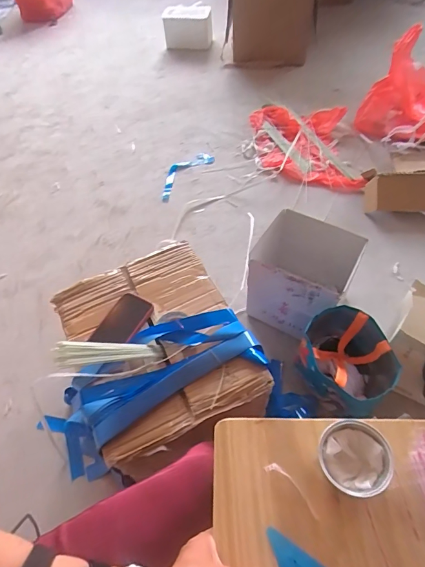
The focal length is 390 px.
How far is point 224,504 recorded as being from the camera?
463 mm

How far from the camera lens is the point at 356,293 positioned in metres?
1.261

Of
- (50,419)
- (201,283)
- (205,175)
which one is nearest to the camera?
(201,283)

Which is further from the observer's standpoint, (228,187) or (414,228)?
(228,187)

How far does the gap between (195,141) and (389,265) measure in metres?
1.029

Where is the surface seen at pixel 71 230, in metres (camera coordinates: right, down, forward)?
(-0.541, -0.204, 1.492)

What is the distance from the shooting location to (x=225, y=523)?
17.82 inches

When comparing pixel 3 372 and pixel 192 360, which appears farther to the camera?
pixel 3 372

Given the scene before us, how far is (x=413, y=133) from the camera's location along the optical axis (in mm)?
1652

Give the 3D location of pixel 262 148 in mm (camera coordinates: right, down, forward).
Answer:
(221, -596, 1713)

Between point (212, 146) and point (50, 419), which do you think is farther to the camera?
point (212, 146)

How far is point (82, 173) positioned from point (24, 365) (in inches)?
37.36

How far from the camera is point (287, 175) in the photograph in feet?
5.232

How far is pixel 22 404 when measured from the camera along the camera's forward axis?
1104 mm

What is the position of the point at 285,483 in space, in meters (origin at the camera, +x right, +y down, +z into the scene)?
(0.087, 0.238, 0.462)

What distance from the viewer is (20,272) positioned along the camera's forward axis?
1.390m

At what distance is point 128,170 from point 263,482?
4.804ft

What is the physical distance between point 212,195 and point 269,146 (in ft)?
1.258

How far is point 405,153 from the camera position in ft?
5.320

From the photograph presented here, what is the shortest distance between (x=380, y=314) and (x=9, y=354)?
45.42 inches

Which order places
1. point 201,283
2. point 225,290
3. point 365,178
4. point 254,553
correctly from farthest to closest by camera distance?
point 365,178 > point 225,290 > point 201,283 > point 254,553

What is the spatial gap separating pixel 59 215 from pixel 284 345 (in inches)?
40.49

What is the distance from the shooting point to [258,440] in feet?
1.625
